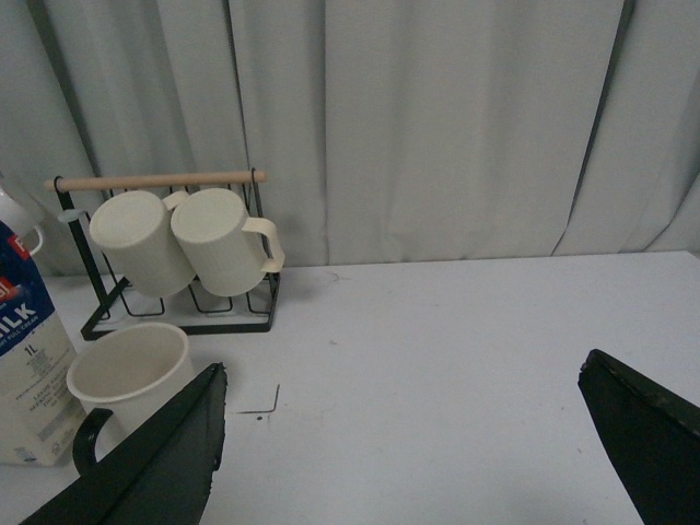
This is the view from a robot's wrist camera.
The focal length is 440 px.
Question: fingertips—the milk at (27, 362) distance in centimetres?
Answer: Approximately 33.7cm.

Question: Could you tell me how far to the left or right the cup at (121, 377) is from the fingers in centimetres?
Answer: Left 22.0cm.

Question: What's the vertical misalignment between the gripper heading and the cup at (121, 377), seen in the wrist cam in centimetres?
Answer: Down 21.8cm.

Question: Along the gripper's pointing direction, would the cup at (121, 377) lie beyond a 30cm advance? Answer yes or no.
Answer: No.

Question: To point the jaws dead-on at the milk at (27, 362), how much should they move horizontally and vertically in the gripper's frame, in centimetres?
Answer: Left 25.0cm / down 15.3cm.

